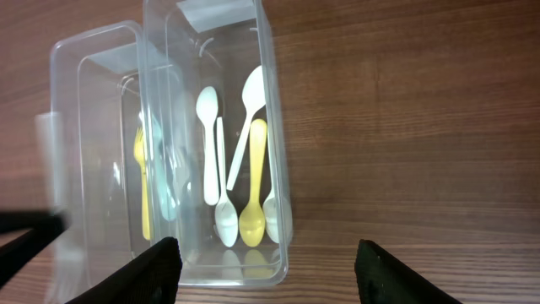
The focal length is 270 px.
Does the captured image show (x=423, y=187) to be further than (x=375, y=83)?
No

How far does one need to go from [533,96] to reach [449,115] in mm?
81

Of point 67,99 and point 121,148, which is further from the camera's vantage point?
point 121,148

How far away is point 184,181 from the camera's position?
14.47 inches

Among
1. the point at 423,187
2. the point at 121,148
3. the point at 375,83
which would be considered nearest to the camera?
the point at 423,187

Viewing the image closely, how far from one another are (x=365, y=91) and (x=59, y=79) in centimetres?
37.6

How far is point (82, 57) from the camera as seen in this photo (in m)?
0.35

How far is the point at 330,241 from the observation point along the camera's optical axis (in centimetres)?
32.9

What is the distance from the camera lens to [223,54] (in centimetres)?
38.2

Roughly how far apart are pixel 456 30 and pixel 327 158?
0.678ft

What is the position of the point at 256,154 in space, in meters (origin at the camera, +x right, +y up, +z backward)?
(-0.013, -0.005, -0.348)

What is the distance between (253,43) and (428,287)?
14.26 inches

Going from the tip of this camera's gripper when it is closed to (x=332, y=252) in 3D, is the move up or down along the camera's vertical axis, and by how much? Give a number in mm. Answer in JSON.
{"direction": "down", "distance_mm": 86}

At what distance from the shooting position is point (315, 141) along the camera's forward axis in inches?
13.48

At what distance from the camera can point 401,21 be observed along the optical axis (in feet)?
1.07

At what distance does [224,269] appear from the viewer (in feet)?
0.92

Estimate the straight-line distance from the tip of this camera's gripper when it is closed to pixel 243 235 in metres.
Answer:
0.26

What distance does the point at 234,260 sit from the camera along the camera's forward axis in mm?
317

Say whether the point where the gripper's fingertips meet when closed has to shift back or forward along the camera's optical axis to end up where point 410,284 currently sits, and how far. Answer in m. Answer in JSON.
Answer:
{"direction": "back", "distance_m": 0.032}

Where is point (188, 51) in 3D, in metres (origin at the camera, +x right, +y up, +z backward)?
(-0.110, 0.139, -0.381)

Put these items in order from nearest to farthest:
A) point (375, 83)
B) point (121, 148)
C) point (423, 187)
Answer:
point (423, 187) → point (375, 83) → point (121, 148)

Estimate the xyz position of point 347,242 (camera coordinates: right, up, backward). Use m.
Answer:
(0.095, -0.109, -0.324)

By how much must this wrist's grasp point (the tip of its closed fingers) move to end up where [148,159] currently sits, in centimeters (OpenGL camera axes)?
(-12.5, 2.6, -19.5)

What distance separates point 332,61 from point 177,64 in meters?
0.20

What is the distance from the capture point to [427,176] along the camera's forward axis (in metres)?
0.31

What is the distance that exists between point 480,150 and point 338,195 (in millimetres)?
160

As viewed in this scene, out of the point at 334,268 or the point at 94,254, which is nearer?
the point at 334,268
